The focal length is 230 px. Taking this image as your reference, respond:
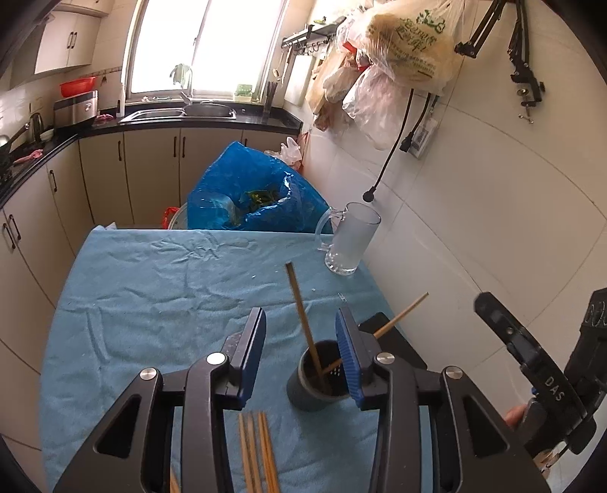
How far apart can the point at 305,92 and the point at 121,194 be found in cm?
133.9

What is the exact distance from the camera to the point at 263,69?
1383 mm

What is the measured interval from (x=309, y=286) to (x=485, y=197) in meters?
0.423

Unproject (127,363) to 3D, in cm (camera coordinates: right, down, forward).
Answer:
(-26.4, 16.6, 25.0)

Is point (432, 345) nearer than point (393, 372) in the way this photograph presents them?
No

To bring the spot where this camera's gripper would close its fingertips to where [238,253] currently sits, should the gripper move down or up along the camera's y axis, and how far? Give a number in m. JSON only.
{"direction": "up", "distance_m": 0.036}

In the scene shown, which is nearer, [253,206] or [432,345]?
[432,345]

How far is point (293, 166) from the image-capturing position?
3.939 ft

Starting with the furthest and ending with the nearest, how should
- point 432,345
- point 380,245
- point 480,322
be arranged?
1. point 380,245
2. point 432,345
3. point 480,322

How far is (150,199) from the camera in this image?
1261 mm

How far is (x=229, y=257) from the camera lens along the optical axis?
1.567 feet

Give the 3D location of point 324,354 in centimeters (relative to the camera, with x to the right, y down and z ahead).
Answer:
(3.0, 13.1, 28.3)

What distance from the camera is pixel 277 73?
4.281 feet

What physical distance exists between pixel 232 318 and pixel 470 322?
486mm

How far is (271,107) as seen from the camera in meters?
1.546

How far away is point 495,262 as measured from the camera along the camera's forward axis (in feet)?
1.132

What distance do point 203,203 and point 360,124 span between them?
0.515m

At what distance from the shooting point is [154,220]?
137.3 centimetres

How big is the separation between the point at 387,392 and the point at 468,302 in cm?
48.1

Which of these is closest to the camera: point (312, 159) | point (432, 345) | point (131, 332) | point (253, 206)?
point (131, 332)

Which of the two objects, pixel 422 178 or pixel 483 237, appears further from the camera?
pixel 422 178

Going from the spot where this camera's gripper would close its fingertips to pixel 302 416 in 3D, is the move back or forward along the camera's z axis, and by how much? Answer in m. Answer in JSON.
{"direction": "forward", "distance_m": 0.149}

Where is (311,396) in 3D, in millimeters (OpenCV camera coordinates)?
(12, 165, 235)

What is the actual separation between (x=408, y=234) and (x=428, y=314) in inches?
8.56

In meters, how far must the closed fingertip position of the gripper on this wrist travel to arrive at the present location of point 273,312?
0.290

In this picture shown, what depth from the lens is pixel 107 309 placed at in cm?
29.7

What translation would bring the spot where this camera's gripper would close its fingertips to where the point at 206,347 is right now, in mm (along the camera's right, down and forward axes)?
(-148, 111, 191)
